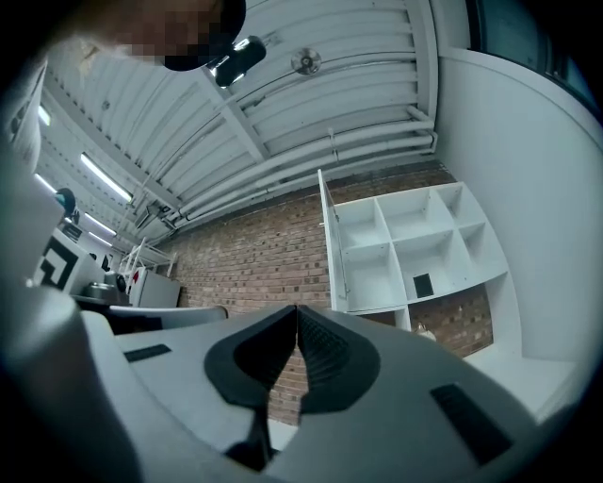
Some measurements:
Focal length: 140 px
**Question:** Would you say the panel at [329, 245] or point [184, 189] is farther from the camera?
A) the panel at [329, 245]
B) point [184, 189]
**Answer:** B) point [184, 189]

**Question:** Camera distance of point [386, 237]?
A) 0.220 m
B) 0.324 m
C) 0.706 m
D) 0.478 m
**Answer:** C) 0.706 m

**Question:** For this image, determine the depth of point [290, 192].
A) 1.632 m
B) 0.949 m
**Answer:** A) 1.632 m

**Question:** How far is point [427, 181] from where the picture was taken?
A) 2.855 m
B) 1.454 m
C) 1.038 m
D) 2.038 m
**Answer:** C) 1.038 m

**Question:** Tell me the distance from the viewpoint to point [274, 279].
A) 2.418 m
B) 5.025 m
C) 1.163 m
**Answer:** C) 1.163 m

